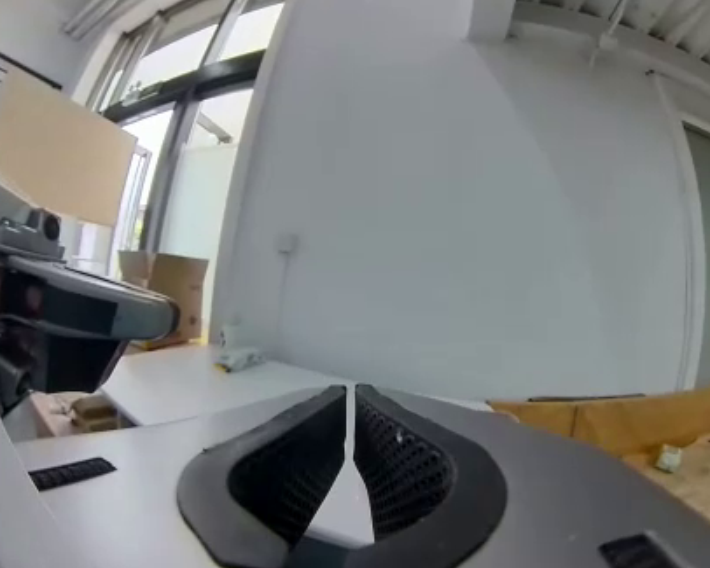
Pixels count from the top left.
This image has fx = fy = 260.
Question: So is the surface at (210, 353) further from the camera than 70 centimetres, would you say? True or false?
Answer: True.

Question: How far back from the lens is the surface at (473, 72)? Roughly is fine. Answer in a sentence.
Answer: The z-distance from the camera to the surface at (473, 72) is 0.97 metres.

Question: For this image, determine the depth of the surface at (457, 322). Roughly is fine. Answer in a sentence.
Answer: The surface at (457, 322) has a depth from the camera of 1.00 metres.

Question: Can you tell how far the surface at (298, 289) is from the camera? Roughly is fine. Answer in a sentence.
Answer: In camera coordinates, the surface at (298, 289) has a depth of 1.14 metres.

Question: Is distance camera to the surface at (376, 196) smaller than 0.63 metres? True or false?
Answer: False.

